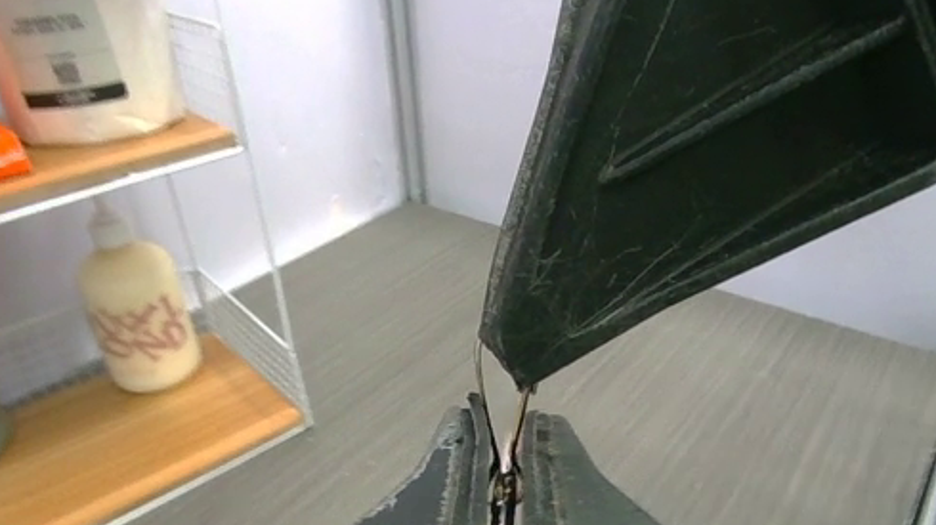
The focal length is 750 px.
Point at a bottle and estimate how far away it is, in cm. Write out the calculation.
Pixel: (140, 325)
Opposite edges: (106, 205), (161, 390)
Apparent span = sqrt((161 - 106)^2 + (390 - 205)^2) = 193 px
True span ≈ 16.1 cm
Distance from the camera = focal length * true span / apparent span = 750 * 16.1 / 193 = 62.6 cm
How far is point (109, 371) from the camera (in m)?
0.65
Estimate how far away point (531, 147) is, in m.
0.12
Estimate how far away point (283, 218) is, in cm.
89.3
